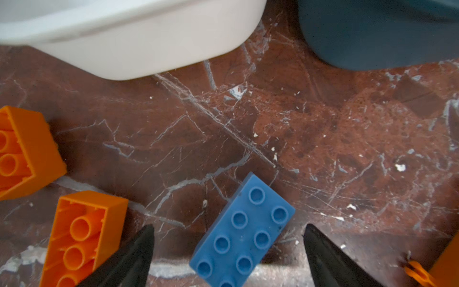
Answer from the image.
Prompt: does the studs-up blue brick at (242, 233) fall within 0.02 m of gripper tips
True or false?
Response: true

